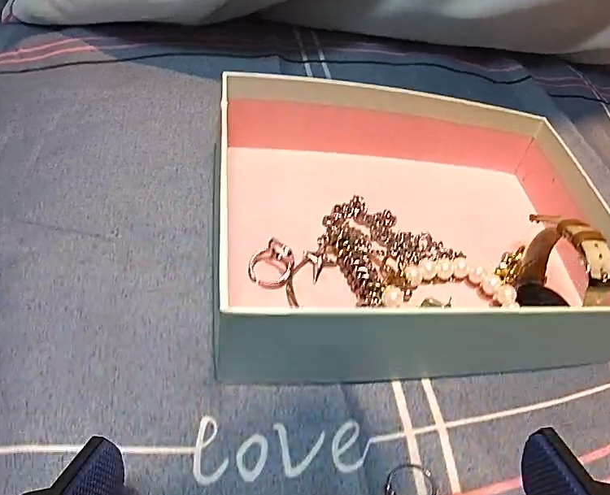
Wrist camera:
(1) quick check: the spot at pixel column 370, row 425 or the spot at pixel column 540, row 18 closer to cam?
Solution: spot at pixel column 370, row 425
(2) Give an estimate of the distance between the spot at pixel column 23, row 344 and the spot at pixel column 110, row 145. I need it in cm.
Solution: 13.2
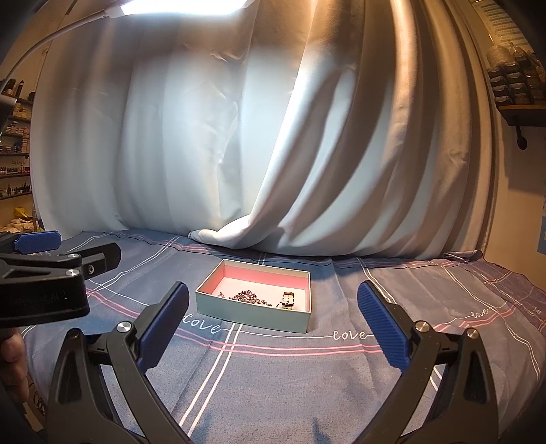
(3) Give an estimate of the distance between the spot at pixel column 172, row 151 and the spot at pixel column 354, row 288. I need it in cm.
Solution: 60.6
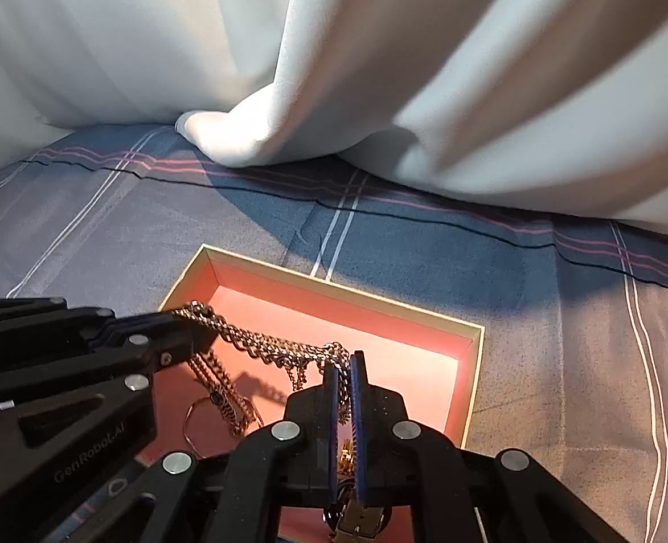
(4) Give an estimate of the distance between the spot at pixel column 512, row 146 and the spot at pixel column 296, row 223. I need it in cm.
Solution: 19.5
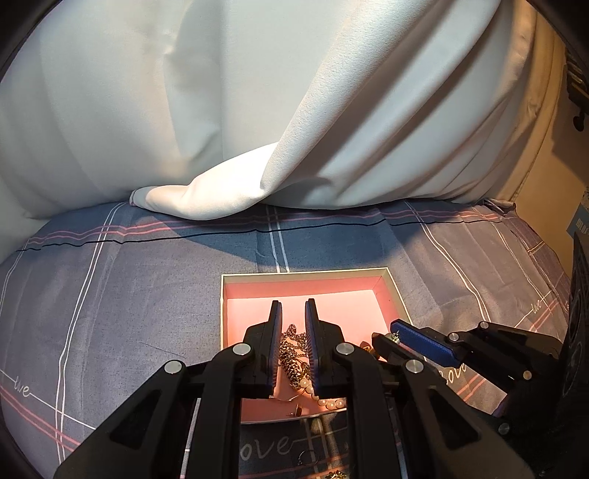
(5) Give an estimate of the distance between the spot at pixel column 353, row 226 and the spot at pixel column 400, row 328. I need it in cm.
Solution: 25.8
